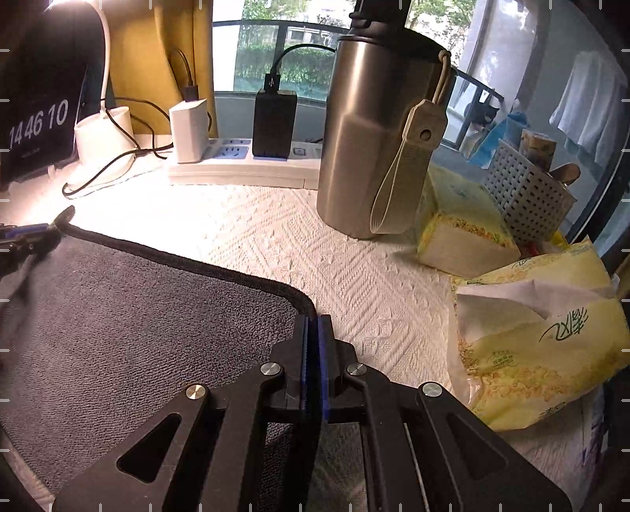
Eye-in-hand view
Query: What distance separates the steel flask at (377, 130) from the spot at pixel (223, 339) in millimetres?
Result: 153
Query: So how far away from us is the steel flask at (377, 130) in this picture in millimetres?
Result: 133
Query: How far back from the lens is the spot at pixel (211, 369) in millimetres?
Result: 106
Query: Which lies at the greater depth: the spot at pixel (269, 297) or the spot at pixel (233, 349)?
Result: spot at pixel (269, 297)
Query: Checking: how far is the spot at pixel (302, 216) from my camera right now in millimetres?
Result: 213
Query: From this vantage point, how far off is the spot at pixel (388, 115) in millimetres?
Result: 124
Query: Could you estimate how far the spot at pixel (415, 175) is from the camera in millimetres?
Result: 143
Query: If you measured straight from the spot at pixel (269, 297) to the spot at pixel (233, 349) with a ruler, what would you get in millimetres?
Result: 39
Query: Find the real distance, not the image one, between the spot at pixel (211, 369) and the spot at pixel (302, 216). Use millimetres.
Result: 148
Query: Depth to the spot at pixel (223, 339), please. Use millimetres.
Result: 119
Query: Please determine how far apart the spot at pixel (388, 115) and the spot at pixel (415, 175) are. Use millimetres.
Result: 43
